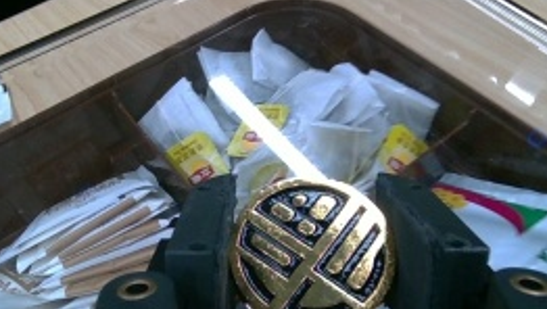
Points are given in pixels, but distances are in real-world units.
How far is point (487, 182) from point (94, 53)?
279 mm

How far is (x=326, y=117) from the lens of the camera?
0.218 meters

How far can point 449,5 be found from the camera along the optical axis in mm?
356

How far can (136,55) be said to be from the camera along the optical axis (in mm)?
334

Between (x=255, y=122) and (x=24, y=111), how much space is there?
177mm

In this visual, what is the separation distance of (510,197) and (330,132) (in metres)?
0.082

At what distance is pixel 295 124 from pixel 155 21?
20.1 centimetres

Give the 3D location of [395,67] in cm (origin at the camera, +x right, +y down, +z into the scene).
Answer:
(6.2, -4.4, 23.6)

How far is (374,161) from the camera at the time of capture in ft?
0.667

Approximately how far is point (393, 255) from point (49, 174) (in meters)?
0.199

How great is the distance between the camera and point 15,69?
12.98 inches

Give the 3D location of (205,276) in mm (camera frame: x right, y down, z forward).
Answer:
(-11, 19, 70)

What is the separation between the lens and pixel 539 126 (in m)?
0.278

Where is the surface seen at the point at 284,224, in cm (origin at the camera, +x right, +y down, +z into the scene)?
(0.2, 1.4, 9.0)

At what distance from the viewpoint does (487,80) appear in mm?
304

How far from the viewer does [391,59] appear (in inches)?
9.30

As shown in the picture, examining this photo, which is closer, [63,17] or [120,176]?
[120,176]

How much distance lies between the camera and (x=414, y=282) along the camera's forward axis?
0.254 ft

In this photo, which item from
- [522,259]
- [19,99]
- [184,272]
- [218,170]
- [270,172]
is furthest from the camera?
[19,99]

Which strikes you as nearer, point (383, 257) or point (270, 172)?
point (383, 257)

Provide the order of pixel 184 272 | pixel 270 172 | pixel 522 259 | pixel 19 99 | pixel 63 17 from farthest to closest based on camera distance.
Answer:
pixel 63 17
pixel 19 99
pixel 270 172
pixel 522 259
pixel 184 272

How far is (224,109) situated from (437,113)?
106mm

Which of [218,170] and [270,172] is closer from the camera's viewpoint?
[270,172]
